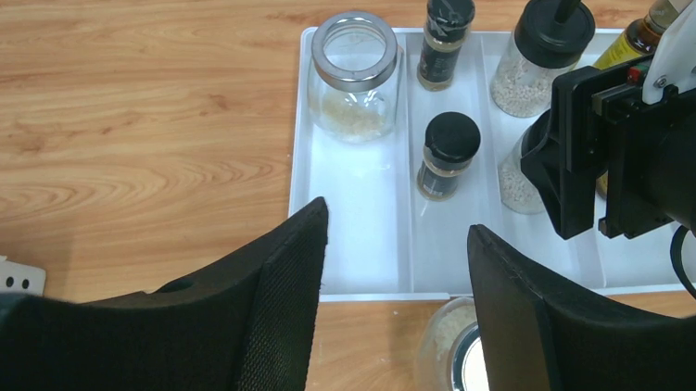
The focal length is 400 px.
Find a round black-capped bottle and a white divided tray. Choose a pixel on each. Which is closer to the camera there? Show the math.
Round black-capped bottle: pixel (451, 145), depth ≈ 29.2 cm
White divided tray: pixel (397, 233), depth ≈ 37.4 cm
Compare the depths: 29.2 < 37.4
Answer: round black-capped bottle
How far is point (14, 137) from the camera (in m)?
0.394
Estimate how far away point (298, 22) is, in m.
0.457
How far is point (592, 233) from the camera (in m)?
0.371
